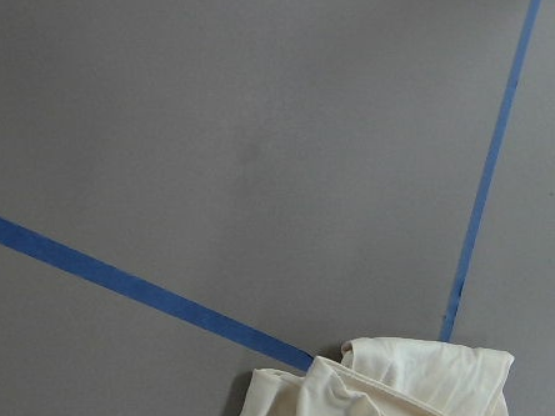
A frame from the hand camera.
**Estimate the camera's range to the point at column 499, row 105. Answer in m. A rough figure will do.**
0.42 meters, roughly.

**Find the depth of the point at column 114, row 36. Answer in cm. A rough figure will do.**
Approximately 26 centimeters.

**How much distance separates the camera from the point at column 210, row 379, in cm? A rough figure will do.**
Approximately 28 centimeters.

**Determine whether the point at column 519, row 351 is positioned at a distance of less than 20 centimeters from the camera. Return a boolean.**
false

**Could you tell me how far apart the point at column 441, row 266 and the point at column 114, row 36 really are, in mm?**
Straight line: 240 millimeters.

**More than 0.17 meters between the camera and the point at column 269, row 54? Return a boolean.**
true

